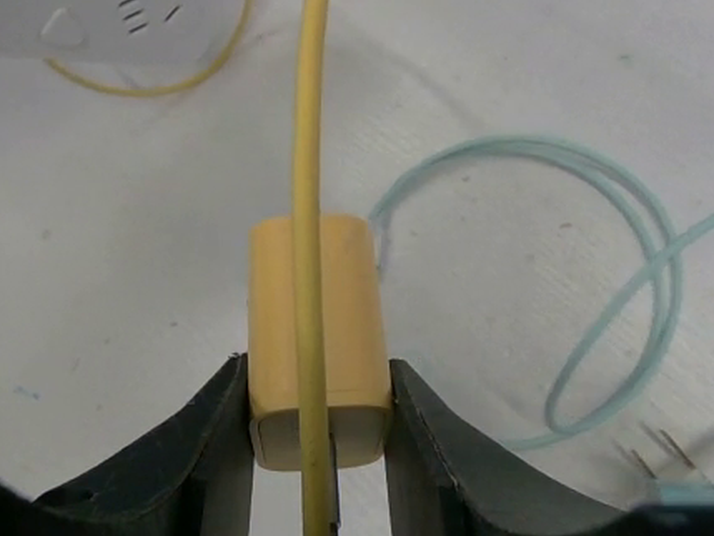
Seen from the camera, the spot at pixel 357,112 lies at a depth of 11.4 inches.
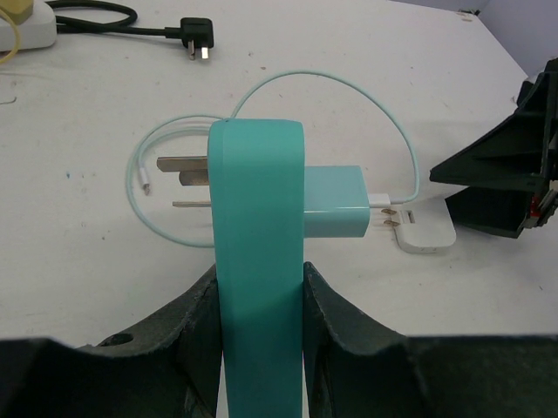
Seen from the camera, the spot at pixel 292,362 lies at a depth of 5.1 inches.
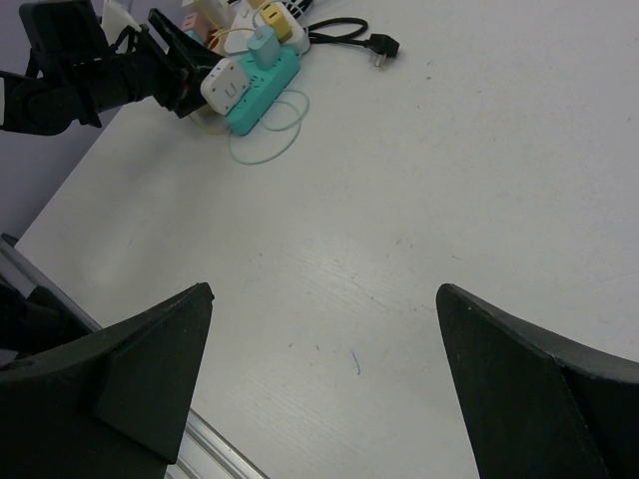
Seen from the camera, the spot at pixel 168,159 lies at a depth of 24.8 inches.
